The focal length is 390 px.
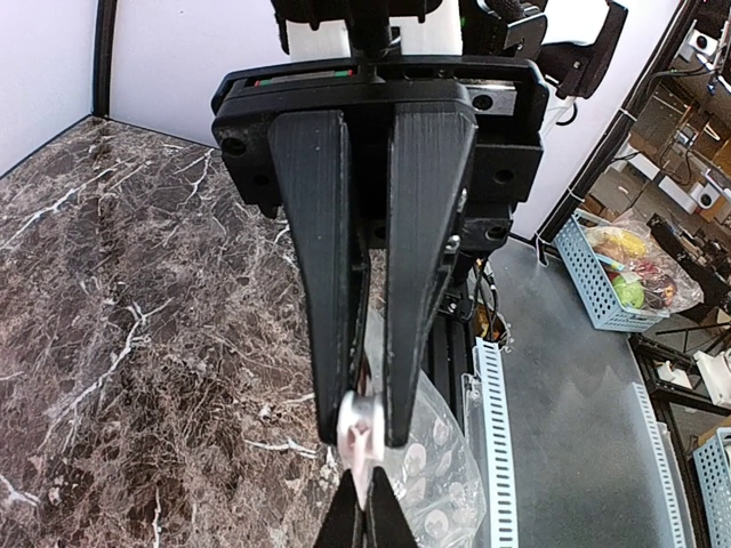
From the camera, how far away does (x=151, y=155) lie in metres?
0.598

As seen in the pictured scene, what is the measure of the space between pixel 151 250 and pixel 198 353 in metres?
0.165

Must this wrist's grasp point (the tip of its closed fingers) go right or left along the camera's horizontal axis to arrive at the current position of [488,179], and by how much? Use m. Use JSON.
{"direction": "right", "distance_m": 0.040}

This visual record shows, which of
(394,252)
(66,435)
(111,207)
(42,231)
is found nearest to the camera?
(394,252)

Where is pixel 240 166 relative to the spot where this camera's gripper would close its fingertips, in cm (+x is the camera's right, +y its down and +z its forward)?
(-3.8, -8.8, 2.2)

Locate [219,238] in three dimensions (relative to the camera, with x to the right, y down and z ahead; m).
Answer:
(-0.186, -0.052, 0.515)

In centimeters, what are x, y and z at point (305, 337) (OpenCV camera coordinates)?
(-5.8, 7.1, 44.9)

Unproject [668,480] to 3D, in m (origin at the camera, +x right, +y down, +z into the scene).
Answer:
(0.527, 0.343, 0.449)

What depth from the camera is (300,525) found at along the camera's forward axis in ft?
0.979

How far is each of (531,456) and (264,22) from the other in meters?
0.782

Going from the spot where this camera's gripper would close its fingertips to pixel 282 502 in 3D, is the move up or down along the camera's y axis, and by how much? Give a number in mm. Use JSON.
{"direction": "down", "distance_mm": 150}

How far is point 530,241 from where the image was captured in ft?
2.660

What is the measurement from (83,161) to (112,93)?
0.855ft

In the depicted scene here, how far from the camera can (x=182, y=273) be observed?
45.1 cm

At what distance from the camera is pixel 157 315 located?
15.72 inches

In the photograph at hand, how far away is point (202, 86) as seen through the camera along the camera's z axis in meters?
0.658

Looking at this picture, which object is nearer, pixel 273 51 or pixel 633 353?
pixel 273 51

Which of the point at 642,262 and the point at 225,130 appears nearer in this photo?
the point at 225,130

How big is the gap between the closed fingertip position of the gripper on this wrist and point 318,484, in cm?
28.0

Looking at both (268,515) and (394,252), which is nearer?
(394,252)

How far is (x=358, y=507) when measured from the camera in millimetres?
75

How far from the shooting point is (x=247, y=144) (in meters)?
0.106

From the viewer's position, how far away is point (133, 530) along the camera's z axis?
0.242 m

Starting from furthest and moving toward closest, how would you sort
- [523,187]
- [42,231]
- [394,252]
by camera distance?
[42,231], [523,187], [394,252]

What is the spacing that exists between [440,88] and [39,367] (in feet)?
1.394

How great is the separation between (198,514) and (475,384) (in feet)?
1.178

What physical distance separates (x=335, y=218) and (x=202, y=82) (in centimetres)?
73.0
